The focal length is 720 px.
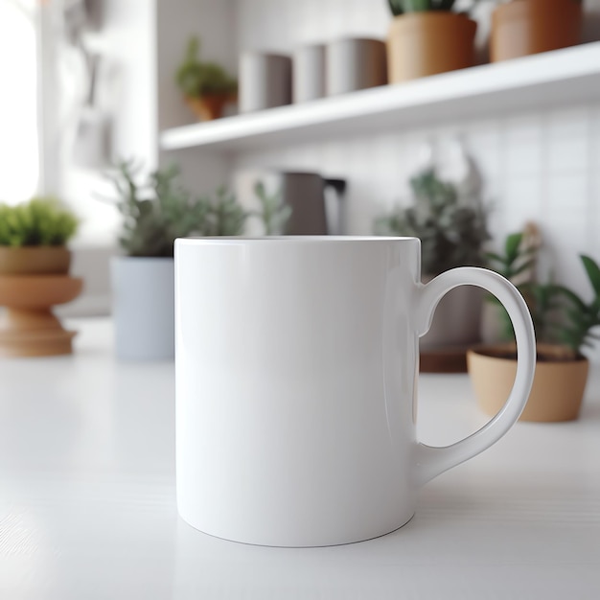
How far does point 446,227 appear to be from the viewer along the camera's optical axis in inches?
34.6

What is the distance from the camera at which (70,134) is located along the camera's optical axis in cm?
194

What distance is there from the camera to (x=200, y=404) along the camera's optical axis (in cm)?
34

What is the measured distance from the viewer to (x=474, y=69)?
916 mm

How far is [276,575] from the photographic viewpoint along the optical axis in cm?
30

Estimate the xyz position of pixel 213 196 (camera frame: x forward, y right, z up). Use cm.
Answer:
(159, -19, 23)

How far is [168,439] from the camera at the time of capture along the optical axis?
53 cm

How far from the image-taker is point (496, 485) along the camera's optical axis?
43 centimetres

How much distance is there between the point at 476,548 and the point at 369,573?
0.20 feet

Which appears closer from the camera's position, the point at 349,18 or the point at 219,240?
the point at 219,240

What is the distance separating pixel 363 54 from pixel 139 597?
3.26 feet

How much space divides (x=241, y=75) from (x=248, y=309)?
3.66ft

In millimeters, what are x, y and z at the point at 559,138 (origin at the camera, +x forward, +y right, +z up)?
(1032, 372, 232)

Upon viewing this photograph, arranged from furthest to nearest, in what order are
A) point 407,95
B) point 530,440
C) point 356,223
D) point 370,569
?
point 356,223, point 407,95, point 530,440, point 370,569

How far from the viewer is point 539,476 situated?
446 millimetres

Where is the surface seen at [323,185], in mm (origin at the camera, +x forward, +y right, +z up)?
(1205, 39, 192)

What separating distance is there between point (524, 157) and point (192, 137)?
25.7 inches

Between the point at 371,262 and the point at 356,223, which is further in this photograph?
the point at 356,223

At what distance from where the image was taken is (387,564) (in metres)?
0.31

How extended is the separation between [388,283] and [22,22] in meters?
1.96

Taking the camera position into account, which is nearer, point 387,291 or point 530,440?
point 387,291

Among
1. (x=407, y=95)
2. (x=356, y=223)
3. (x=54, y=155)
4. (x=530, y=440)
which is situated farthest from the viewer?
(x=54, y=155)

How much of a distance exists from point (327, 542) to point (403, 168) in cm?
102
